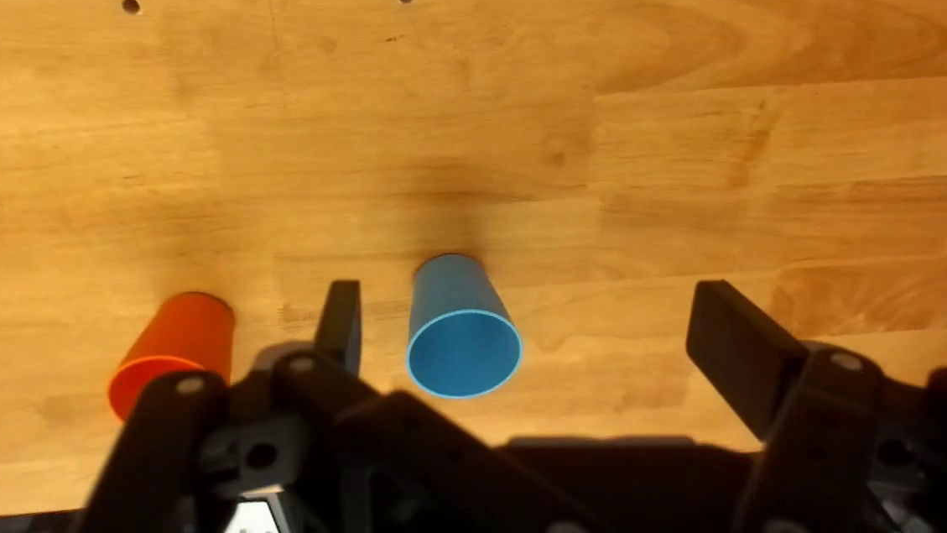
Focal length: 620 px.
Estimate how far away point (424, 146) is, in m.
0.42
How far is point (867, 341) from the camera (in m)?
0.54
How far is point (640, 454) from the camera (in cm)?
9.3
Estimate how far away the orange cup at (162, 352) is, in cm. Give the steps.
Physical size ≈ 9.1 cm
Edges: (117, 370), (235, 325)
Size in pixels = √((235 - 117)² + (370 - 325)²) = 126 px
Depth = focal length × physical size / size in pixels = 620 × 9.1 / 126 = 44.8 cm
